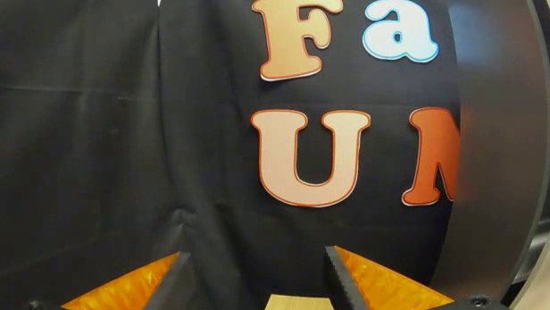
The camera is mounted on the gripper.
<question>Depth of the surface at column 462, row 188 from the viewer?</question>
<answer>22.2 in</answer>
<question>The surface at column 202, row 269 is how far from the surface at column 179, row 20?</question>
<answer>38.7 in</answer>
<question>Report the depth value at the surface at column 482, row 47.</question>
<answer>16.6 in</answer>
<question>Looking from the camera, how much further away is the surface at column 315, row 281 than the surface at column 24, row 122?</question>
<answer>19.3 in</answer>
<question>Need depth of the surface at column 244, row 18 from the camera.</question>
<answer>32.1 in</answer>
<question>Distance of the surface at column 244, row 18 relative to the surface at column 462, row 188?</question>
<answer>33.2 in</answer>
